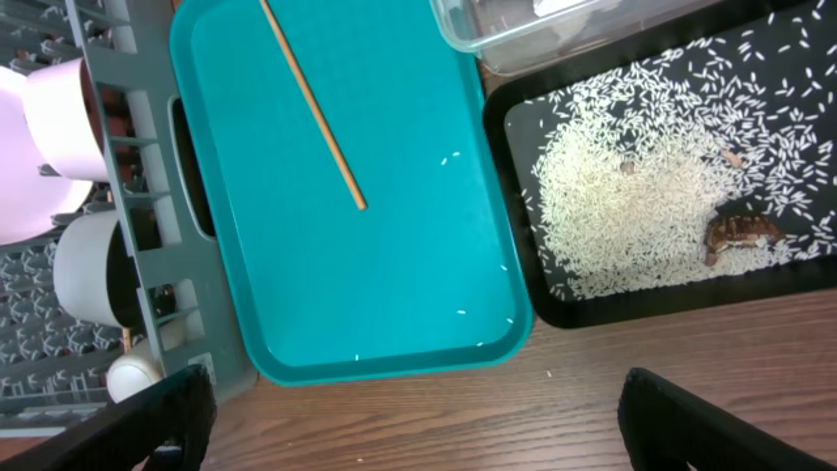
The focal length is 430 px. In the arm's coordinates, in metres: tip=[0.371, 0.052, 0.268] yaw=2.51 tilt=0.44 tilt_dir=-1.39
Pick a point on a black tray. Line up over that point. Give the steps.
Black tray: pixel (801, 276)
Going straight down, the gripper lands at: (523, 239)
Gap right in the picture: about 0.181 m
Gap up in the picture: about -0.015 m
Picture right, in the arm's axes = (cos(yaw), sin(yaw)) = (cos(2.51), sin(2.51)) = (-0.807, 0.590)
Picture up, in the arm's axes = (-sin(yaw), cos(yaw)) = (-0.590, -0.807)
Move = gap right * picture right + gap up * picture up = 0.181 * (-0.807, 0.590) + (-0.015) * (-0.590, -0.807) = (-0.137, 0.119) m
New position = tip + move = (0.371, 0.052) + (-0.137, 0.119) = (0.234, 0.171) m
Length of the move = sqrt((-0.137)^2 + 0.119^2) = 0.181 m
Lined up already (within 0.02 m)? 0.181 >= 0.02, so no
